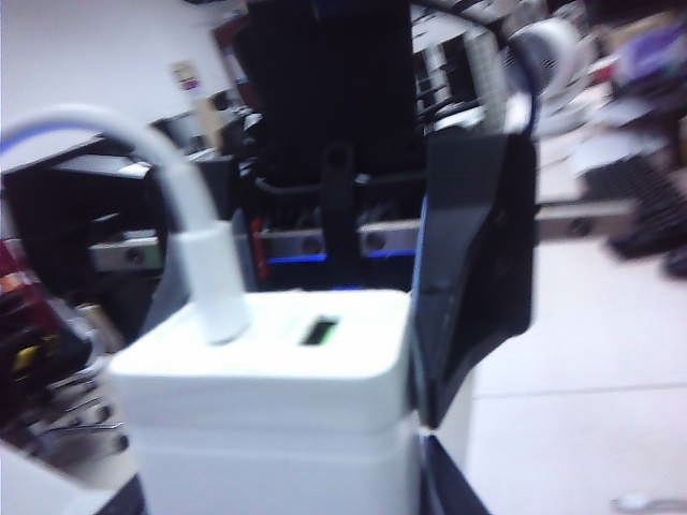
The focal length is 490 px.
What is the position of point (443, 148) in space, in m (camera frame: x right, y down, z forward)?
(0.025, -0.029, 0.132)

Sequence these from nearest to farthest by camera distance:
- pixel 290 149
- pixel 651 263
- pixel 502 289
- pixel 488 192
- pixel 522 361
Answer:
1. pixel 488 192
2. pixel 502 289
3. pixel 290 149
4. pixel 522 361
5. pixel 651 263

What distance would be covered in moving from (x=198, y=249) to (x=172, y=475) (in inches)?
1.37

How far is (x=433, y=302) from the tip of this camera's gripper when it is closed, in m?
0.038

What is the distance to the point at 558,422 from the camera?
555mm

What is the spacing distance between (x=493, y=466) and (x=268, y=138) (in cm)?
48.8

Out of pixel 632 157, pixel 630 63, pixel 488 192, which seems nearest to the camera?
pixel 488 192

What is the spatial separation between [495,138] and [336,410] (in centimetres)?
9.4

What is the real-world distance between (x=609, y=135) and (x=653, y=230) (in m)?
0.648

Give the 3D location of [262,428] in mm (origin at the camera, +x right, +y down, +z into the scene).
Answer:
(-12, 24, 68)

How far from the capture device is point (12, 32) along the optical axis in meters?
3.738

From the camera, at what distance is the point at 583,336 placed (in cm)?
67.0

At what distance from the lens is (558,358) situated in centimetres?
64.7

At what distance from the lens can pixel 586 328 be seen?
681mm

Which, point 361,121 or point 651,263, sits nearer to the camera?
point 361,121

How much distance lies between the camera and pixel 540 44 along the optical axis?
142.9cm

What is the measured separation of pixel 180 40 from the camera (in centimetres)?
467.7

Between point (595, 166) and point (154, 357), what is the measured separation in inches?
49.15

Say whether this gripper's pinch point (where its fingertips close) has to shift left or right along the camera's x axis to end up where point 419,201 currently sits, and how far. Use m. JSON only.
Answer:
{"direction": "right", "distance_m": 0.031}

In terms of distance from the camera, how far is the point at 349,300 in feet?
0.274

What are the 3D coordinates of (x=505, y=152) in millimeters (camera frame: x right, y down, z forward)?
(41, -27, 130)

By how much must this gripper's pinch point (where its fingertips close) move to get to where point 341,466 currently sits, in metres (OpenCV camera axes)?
(0.008, -0.008, -0.028)

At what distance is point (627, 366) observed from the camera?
59.4cm

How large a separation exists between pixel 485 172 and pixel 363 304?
2.48 inches

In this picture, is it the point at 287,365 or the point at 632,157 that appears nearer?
the point at 287,365

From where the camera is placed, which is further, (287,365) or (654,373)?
(654,373)

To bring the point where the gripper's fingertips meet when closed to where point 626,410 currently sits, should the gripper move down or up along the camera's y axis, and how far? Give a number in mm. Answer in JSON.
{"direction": "down", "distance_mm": 133}
